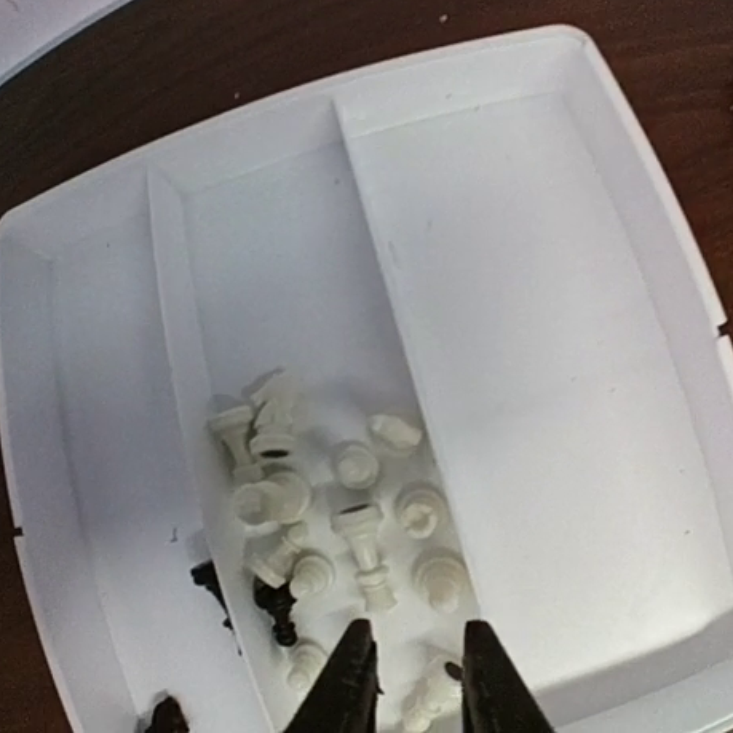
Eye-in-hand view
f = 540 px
Still short of the tiny white plastic chessmen at 420,508 after the jaws advance 5.9 inches straight ahead? Write 1 for yes and 0 for no.
0

Give me the side offset to the white rectangular divided plastic tray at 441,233, measured from the fingertips.
Something like 0.3 inches to the right.

Along the approach direction, how far must the gripper still advance to reach the white rectangular divided plastic tray?
Approx. 5.9 inches.

does the gripper's pointing line pass within 0.4 inches of the tiny white plastic chessmen at 420,508
Write 1 for yes and 0 for no.
0

